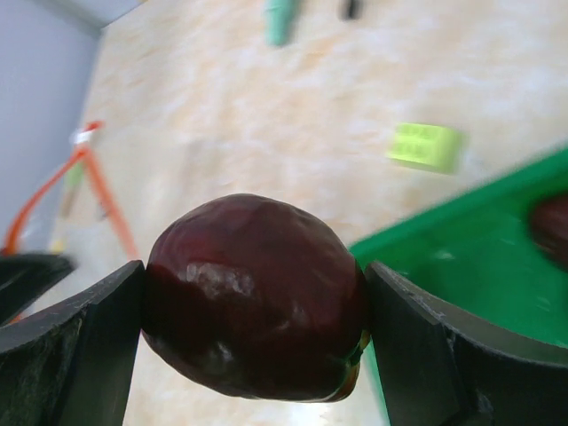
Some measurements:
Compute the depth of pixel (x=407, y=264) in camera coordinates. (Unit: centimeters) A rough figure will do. It's 30 centimeters away.
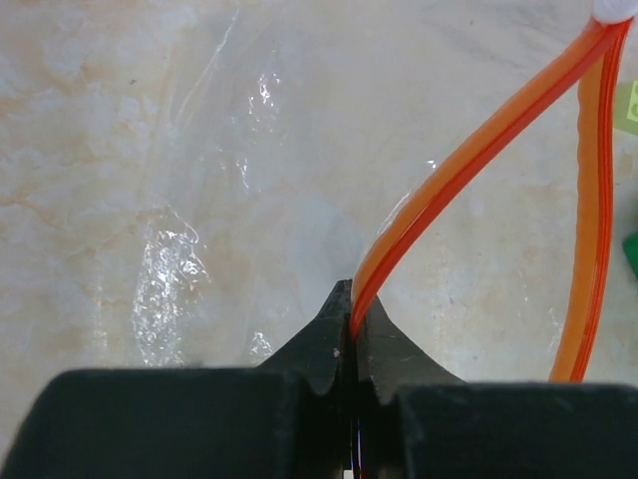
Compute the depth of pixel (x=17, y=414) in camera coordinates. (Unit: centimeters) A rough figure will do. It's 28 centimeters away.
